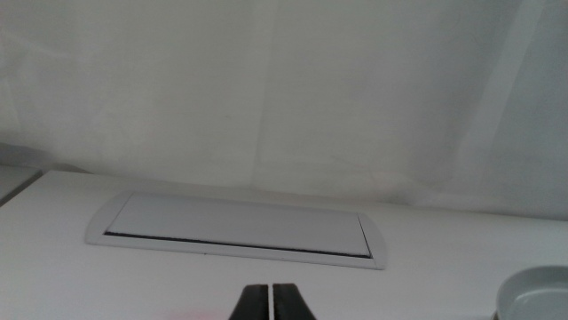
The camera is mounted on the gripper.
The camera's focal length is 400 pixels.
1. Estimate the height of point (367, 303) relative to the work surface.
0.0 cm
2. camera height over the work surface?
27.4 cm
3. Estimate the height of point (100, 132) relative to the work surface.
6.4 cm
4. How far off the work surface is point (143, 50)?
18.5 cm
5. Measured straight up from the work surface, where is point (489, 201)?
1.8 cm
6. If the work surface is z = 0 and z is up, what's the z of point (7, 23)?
19.8 cm
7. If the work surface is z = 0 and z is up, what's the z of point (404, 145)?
9.3 cm
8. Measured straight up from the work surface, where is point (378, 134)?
10.6 cm
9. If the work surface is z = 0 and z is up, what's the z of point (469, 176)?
5.6 cm
